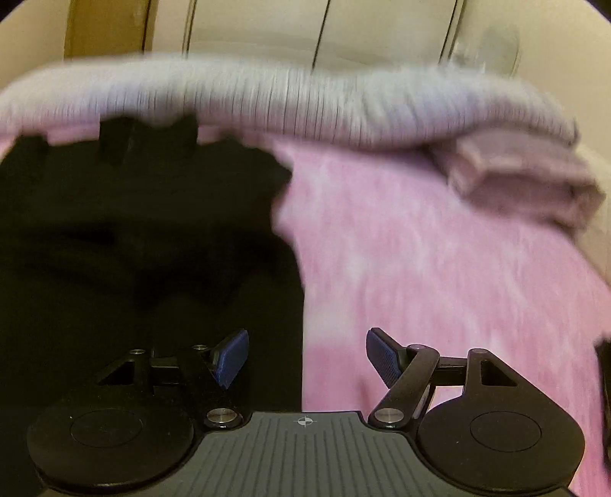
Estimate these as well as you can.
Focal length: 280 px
what is distance of the surface at (214, 53) to the camera
(A) 5940 millimetres
(B) 12734 millimetres
(C) 1293 millimetres
(D) 2771 millimetres
-> (C) 1293 millimetres
So how far away from us is the surface at (393, 406) in this picture?
(A) 62 millimetres
(B) 42 millimetres
-> (A) 62 millimetres
Now find how far the surface at (497, 445) is from the surface at (317, 455).
(A) 38 millimetres
(B) 18 millimetres
-> (A) 38 millimetres
